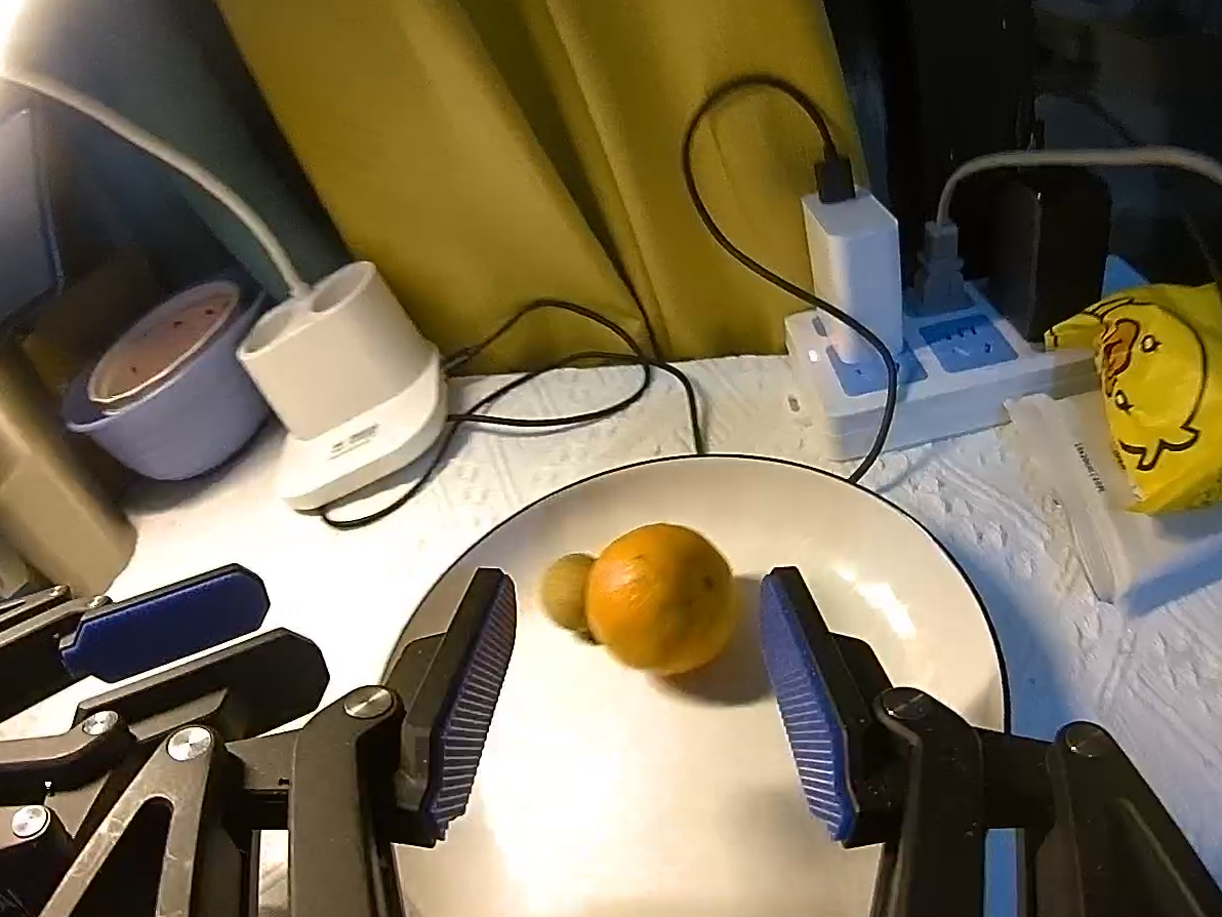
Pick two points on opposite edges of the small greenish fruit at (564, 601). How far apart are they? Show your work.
Actual size ≈ 2.4 cm
Opposite edges: (563, 628), (566, 555)
Apparent size = √((566 - 563)² + (628 - 555)²) = 73 px
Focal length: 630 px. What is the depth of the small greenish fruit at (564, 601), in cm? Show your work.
Depth = focal length × actual size / apparent size = 630 × 2.4 / 73 = 20.7 cm
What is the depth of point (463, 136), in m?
0.237
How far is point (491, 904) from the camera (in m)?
0.128
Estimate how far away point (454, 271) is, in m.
0.306
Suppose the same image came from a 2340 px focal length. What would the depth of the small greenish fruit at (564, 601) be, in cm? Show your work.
Depth = focal length × actual size / apparent size = 2340 × 2.4 / 73 = 76.9 cm
